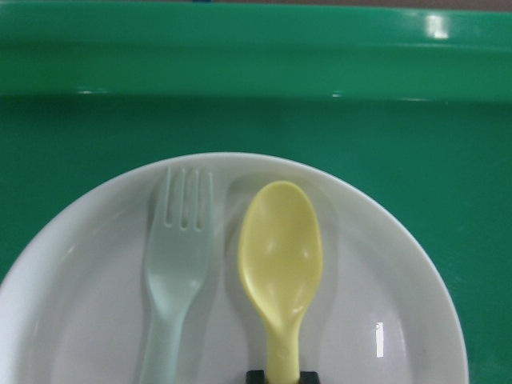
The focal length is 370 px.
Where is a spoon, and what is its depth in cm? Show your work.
Pixel: (280, 247)
Edges: (242, 282), (319, 282)
Span in the image = 319 - 242 = 77 px
Physical span ≈ 3.1 cm
Distance from the camera = focal length · physical span / span in the image = 370 · 3.1 / 77 = 14.9 cm
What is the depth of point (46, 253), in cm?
13.8
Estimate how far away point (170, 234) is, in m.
0.147
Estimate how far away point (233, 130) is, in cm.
15.9
